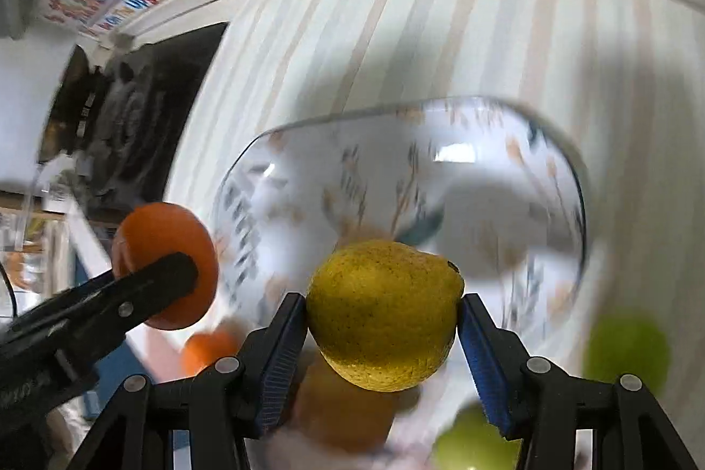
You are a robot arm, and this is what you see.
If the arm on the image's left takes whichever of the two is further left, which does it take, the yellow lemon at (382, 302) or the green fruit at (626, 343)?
the yellow lemon
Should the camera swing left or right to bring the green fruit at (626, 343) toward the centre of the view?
right
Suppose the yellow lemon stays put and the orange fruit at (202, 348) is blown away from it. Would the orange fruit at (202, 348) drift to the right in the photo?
no
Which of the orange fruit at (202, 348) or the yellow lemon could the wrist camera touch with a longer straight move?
the orange fruit
